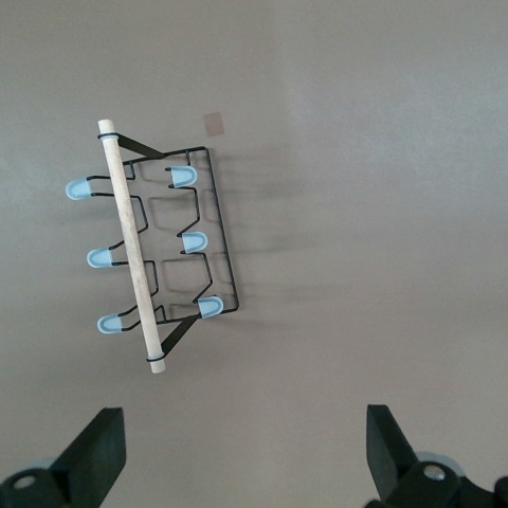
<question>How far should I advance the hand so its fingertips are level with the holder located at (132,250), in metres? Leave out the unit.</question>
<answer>0.240</answer>
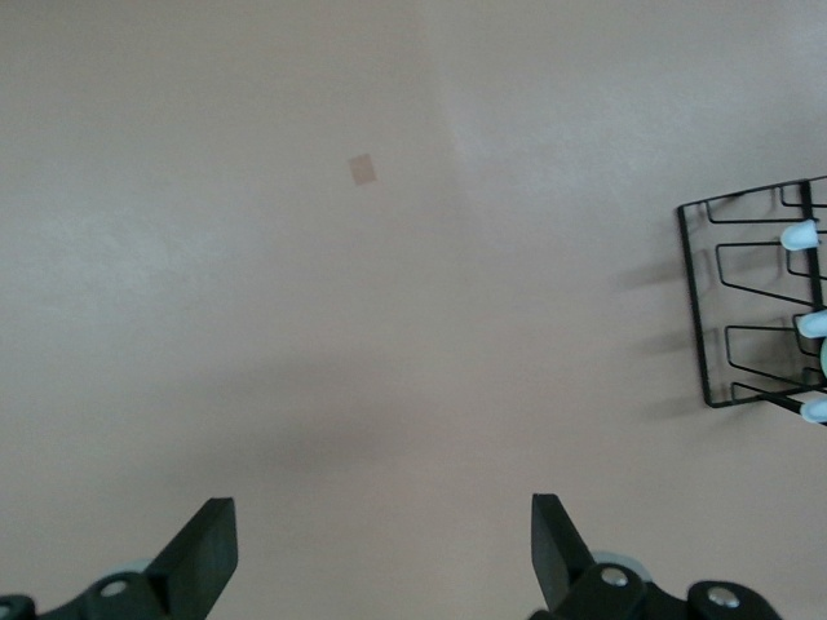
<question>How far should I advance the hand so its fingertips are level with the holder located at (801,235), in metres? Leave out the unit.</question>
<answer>0.228</answer>
